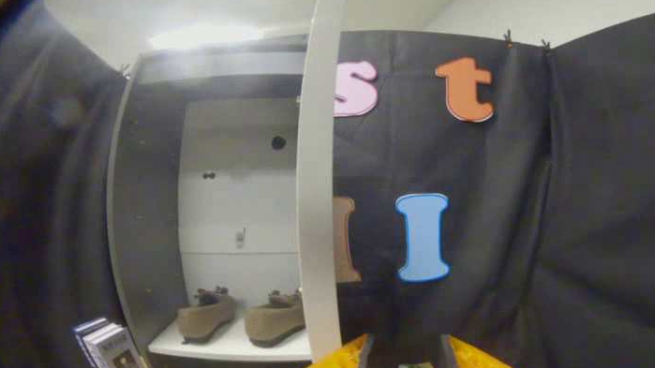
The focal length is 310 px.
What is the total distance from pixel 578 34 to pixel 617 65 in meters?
0.262

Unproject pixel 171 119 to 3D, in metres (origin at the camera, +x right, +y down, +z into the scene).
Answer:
(-0.401, -0.189, 0.683)

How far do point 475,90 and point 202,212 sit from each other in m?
0.868

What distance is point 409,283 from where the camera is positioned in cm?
86.5

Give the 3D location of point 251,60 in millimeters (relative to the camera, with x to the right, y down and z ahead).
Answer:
(-156, -262, 522)

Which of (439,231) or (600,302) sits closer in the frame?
(600,302)

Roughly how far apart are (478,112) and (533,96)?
0.207 meters

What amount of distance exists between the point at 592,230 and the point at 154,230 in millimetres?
1064

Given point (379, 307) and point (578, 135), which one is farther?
point (379, 307)

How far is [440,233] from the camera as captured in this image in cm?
84.3

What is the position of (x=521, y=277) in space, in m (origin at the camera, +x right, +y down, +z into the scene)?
(0.584, 0.328, 0.762)

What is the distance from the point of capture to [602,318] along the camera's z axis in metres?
0.458

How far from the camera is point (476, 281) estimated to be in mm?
790

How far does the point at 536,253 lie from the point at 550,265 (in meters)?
0.070

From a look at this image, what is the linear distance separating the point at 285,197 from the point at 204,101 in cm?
38.9

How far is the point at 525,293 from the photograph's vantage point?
755 mm

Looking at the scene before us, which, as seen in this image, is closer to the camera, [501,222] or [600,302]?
[600,302]

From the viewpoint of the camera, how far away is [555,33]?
0.761m

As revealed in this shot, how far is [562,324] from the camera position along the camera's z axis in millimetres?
580

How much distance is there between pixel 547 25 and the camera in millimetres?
796

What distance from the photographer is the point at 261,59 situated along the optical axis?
0.523m
